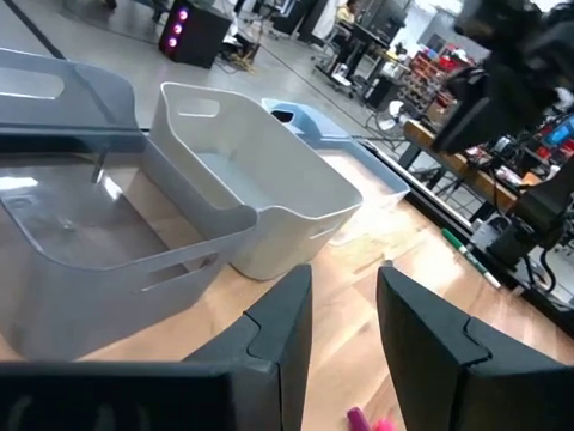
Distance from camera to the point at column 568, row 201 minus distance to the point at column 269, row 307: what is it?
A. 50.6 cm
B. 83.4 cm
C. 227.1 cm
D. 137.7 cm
A.

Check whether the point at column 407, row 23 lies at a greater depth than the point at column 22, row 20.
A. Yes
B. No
A.

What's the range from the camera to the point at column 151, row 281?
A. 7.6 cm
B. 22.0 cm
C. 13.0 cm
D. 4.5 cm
B.

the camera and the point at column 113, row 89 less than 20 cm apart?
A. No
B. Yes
A.

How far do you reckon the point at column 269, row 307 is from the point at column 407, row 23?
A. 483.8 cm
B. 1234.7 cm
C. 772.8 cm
A.

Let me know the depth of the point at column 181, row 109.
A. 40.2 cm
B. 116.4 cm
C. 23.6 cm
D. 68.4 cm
A.

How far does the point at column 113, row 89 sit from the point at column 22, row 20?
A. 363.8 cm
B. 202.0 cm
A.

